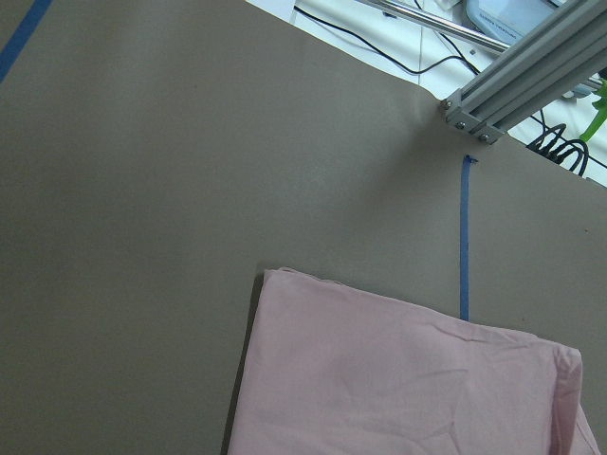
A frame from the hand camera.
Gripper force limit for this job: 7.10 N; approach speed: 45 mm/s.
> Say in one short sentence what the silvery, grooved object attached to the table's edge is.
It is a metal extrusion beam fixed to the table with a bracket.
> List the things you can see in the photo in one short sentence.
A pink cloth, a grey tabletop, strips of blue tape, a metal beam, black cables and part of a green object are in view.
> Depth reading at the point near column 522, row 70, in cm? Round it.
39 cm.
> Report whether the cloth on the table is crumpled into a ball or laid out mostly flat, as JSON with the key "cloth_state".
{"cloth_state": "laid out mostly flat"}
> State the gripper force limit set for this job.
7.10 N
